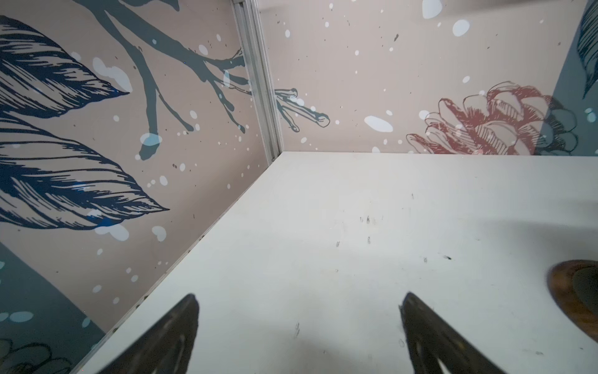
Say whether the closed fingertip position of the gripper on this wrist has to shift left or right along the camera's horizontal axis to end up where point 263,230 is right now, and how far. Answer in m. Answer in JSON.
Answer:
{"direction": "left", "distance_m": 0.051}

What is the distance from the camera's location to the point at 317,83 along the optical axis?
490mm

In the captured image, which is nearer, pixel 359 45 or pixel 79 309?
pixel 79 309

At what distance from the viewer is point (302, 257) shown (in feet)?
0.868

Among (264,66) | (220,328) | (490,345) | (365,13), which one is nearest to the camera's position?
(490,345)

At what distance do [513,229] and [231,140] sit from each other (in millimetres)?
473

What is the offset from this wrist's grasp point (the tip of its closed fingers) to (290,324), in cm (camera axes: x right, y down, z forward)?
(-0.7, 7.7, 10.5)

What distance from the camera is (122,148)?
0.275 m

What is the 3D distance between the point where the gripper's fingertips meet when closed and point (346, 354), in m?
0.123

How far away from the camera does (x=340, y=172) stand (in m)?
0.421

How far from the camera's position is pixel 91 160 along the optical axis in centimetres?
24.7

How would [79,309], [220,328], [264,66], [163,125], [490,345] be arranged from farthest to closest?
1. [264,66]
2. [163,125]
3. [79,309]
4. [220,328]
5. [490,345]

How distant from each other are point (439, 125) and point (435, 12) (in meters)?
0.191

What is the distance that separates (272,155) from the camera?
1.942ft

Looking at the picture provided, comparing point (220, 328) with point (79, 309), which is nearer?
point (220, 328)

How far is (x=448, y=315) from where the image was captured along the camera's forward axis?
0.613ft

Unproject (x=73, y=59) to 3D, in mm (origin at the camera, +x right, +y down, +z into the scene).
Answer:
(-244, -126, 228)

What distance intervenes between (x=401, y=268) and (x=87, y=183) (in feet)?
1.219

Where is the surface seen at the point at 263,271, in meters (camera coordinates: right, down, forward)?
(-0.042, 0.101, 0.256)

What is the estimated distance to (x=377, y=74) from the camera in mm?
440

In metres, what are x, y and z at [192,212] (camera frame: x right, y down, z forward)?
(-0.189, 0.051, 0.379)

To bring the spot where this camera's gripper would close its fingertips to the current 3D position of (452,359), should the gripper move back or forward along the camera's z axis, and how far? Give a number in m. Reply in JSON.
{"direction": "back", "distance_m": 0.031}

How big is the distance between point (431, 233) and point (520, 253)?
8.1 centimetres

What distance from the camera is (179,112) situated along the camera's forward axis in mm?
344

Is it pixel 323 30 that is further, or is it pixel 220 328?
pixel 323 30

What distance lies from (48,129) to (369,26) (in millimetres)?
499

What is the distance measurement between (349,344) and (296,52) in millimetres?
503
